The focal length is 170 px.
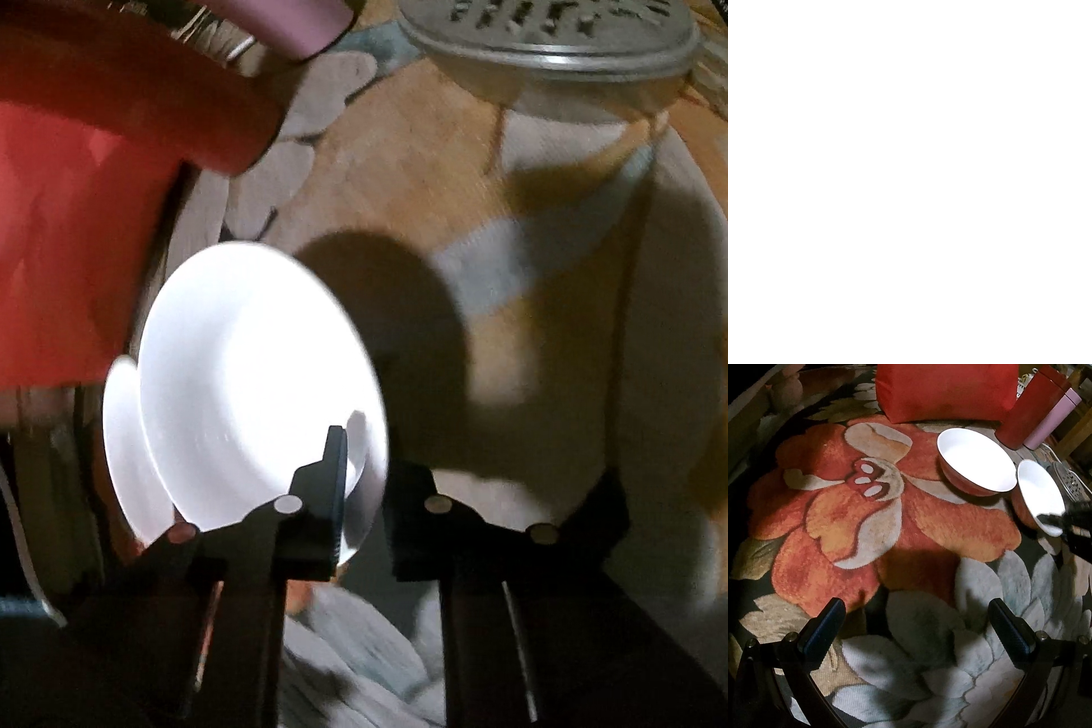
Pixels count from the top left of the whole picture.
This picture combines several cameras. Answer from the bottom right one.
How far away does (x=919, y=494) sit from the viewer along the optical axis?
0.647ft

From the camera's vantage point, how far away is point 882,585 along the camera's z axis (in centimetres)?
16.1

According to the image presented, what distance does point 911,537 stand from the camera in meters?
0.180

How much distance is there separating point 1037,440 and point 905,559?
1.360 feet

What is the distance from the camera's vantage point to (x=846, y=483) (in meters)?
0.187

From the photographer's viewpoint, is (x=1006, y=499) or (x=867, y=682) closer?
(x=867, y=682)

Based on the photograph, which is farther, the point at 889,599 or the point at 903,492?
the point at 903,492

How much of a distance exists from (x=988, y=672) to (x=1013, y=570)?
13.2cm

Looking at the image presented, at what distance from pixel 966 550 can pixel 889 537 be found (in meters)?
0.085

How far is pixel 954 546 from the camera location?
7.28 inches

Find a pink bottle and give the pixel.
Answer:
[1051, 417]

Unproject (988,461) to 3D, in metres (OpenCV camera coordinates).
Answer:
(0.108, -0.120, 0.204)

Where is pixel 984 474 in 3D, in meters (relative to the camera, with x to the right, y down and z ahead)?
(0.101, -0.099, 0.206)

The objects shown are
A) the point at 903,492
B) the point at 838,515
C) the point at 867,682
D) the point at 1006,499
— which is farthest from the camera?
the point at 1006,499

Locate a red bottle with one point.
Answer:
(1025, 411)

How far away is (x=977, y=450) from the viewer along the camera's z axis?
20.3cm

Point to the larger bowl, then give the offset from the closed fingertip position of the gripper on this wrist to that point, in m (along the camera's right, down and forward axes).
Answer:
(975, 459), offset (0.084, -0.161, 0.078)

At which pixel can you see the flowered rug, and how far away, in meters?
[863, 531], 0.173 meters

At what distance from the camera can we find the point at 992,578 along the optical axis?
0.182 metres

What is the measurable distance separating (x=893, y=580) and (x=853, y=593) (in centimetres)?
4.0

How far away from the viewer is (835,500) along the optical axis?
0.178 metres
